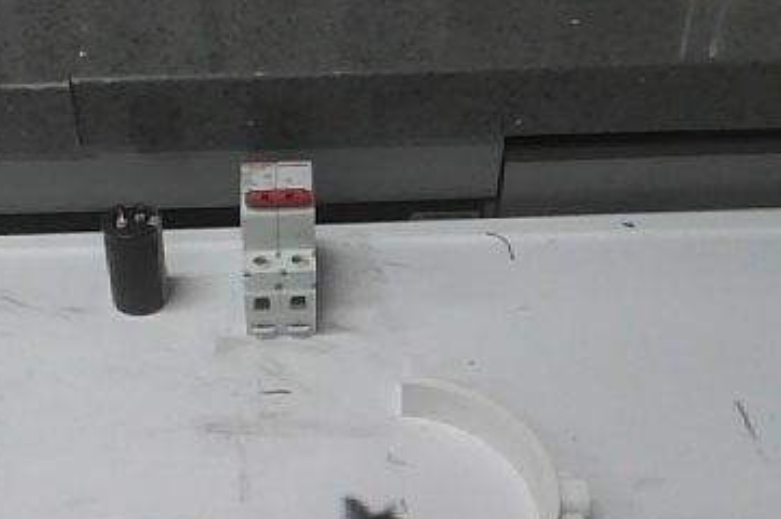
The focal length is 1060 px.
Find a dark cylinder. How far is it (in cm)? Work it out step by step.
Pixel: (130, 230)
Edges: (129, 207), (141, 314)
Size in pixels = sqrt((141 - 129)^2 + (314 - 207)^2) = 108 px
Physical size ≈ 5.6 cm
Distance from the camera = focal length * physical size / size in pixels = 1060 * 5.6 / 108 = 55.0 cm
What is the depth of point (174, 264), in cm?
57.4
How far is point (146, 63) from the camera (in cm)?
54.3
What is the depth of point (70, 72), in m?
0.54
